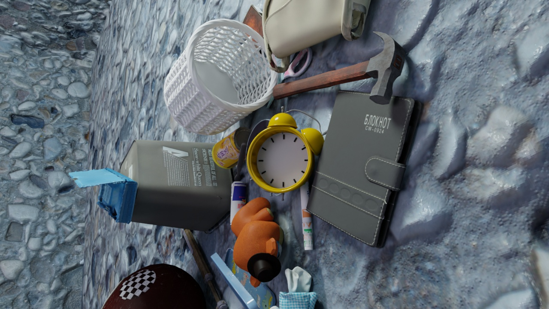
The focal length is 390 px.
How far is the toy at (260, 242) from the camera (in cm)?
71.2
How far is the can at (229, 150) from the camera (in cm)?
86.7
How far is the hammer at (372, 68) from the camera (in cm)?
64.8
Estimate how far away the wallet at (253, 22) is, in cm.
90.4
